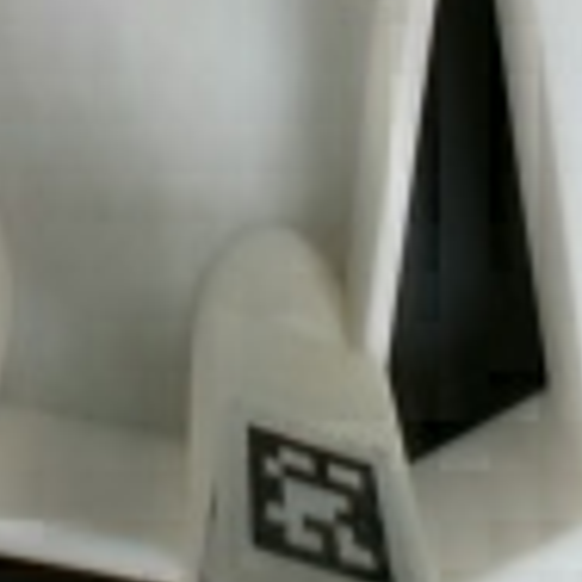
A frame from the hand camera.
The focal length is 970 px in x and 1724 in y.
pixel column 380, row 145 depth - 0.172 m.
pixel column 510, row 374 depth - 0.208 m.
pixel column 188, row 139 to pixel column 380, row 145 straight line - 0.038 m.
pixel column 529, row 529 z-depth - 0.190 m.
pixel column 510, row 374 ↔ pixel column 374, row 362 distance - 0.048 m.
